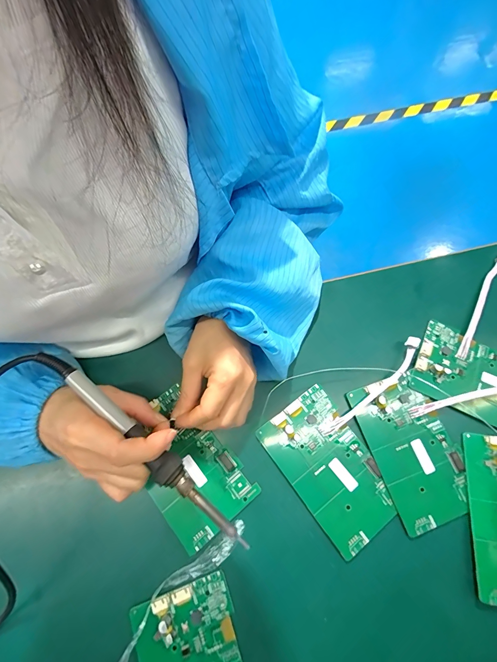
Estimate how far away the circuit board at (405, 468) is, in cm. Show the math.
Opposite edges: (389, 388), (449, 522)
Actual size: about 13.8 cm
Size in the image = sqrt((449 - 389)^2 + (522 - 388)^2) = 147 px
Focal length: about 310 px
Depth = focal length * actual size / size in the image = 310 * 13.8 / 147 = 29.1 cm
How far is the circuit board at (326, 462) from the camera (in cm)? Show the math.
Opposite edges: (286, 406), (377, 533)
Actual size: about 14.6 cm
Size in the image = sqrt((377 - 286)^2 + (533 - 406)^2) = 156 px
Depth = focal length * actual size / size in the image = 310 * 14.6 / 156 = 29.0 cm
